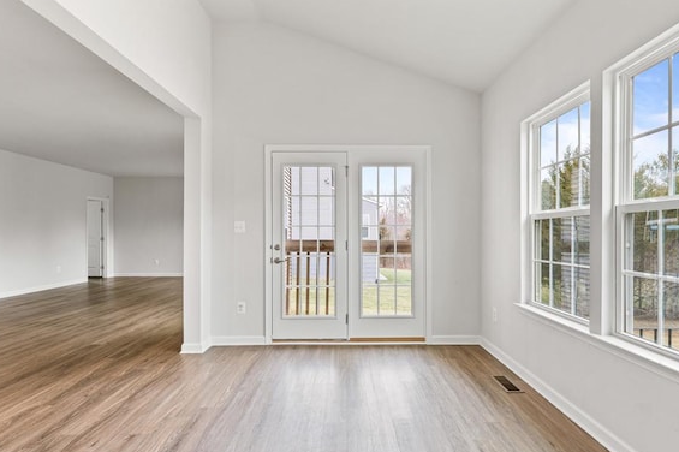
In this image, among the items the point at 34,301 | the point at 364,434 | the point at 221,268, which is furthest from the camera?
the point at 34,301

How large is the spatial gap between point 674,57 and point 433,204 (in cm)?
259

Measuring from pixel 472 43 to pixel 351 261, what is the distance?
2321 mm

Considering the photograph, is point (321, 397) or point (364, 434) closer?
point (364, 434)

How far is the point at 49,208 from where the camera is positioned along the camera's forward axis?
29.4 feet

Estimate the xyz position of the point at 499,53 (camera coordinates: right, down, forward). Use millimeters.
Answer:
(1334, -1436, 3570)

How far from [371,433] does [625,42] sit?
254 centimetres

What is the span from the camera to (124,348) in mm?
4371

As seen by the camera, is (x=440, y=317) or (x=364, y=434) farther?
(x=440, y=317)

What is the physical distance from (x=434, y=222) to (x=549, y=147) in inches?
58.0

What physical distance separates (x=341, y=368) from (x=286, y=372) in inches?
18.6

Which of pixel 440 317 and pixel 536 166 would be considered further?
pixel 440 317

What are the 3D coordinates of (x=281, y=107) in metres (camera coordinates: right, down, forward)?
(-0.59, -1.22, 4.46)

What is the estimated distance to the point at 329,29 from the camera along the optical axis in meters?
4.19

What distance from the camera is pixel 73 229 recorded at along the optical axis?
9.66 m

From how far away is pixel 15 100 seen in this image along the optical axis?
5.01 m

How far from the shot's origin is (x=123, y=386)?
3.29 metres

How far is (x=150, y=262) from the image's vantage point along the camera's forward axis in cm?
1128

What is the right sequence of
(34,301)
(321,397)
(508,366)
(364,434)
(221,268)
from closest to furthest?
(364,434) < (321,397) < (508,366) < (221,268) < (34,301)

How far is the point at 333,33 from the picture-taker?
4238 mm

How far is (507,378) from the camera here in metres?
3.39

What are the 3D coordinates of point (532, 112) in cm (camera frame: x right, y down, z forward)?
(150, -88, 331)

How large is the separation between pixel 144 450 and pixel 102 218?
10083 millimetres
